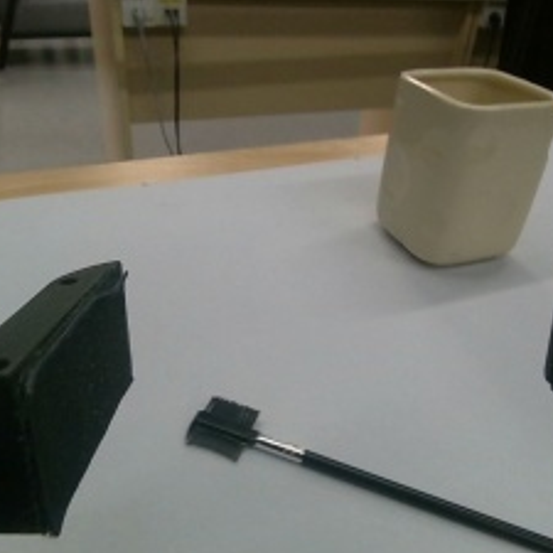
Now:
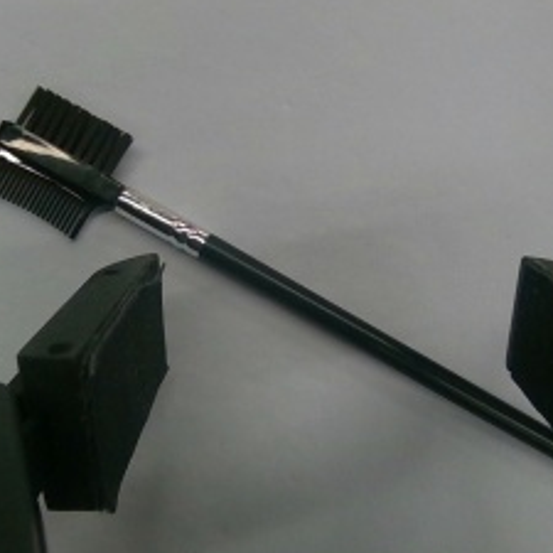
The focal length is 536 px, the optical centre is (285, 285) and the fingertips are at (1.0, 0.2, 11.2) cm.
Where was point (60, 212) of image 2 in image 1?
[228, 449]
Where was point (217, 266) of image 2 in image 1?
[312, 466]
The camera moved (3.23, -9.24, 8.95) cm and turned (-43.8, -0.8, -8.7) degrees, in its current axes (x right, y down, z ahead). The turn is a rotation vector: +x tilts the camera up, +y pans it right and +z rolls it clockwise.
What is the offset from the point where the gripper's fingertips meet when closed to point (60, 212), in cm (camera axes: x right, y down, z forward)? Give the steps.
Same point in image 1: (228, 449)
Lens distortion: small
Corrected for the turn = (228, 449) rotated by (43.8, 0.8, 8.7) degrees = (240, 5)
Parallax in y = 5 - 212 = -207 px
Pixels from centre = 5 - 285 = -280 px
Depth = (focal length * move down - pixels from centre * move ahead) / parallax = (536 * (-9.24) - (-280) * 8.95) / (-207) = (-4952.64 - (-2506)) / (-207) = -2446.64 / (-207) = 11.8 cm
Right of the camera = (x - centre x) * depth / focal length = (60 - 285) * 11.8 / 536 = -5.0 cm
Down from the camera = (y - centre y) * depth / focal length = (212 - 285) * 11.8 / 536 = -1.6 cm
Offset = (right, down, depth) - fingertips = (-5.0, -1.6, 11.8) - (1.0, 0.2, 11.2) = (-6.0, -1.8, 0.6) cm
Between the fingers? no
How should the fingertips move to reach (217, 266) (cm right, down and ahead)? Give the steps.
Same point in image 1: (312, 466)
Lens distortion: small
Corrected for the turn = (312, 466) rotated by (43.8, 0.8, 8.7) degrees = (326, 38)
Parallax in y = 38 - 266 = -228 px
Pixels from centre = 38 - 285 = -247 px
Depth = (focal length * move down - pixels from centre * move ahead) / parallax = (536 * (-9.24) - (-247) * 8.95) / (-228) = (-4952.64 - (-2210.65)) / (-228) = -2741.99 / (-228) = 12.0 cm
Right of the camera = (x - centre x) * depth / focal length = (217 - 285) * 12.0 / 536 = -1.5 cm
Down from the camera = (y - centre y) * depth / focal length = (266 - 285) * 12.0 / 536 = -0.4 cm
Offset = (right, down, depth) - fingertips = (-1.5, -0.4, 12.0) - (1.0, 0.2, 11.2) = (-2.5, -0.6, 0.8) cm
Between the fingers? maybe
